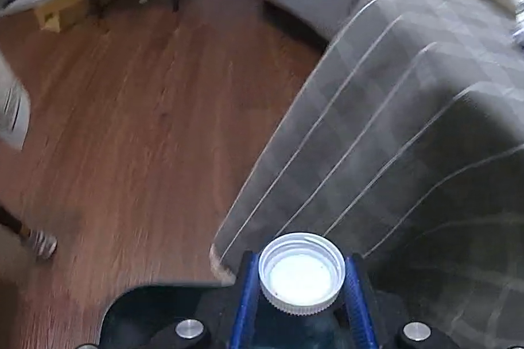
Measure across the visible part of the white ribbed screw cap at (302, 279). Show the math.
Actual size ≈ 3.0 cm
Opposite edges: (302, 232), (302, 315)
Apparent size = 315 − 232 = 83 px
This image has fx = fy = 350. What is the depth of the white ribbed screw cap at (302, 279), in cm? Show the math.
Distance from the camera = focal length × actual size / apparent size = 350 × 3.0 / 83 = 12.7 cm
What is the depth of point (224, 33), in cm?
113.6
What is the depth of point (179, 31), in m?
1.130
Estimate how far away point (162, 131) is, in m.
0.815
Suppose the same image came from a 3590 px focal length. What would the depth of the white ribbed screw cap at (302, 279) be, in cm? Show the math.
Distance from the camera = focal length × actual size / apparent size = 3590 × 3.0 / 83 = 129.8 cm
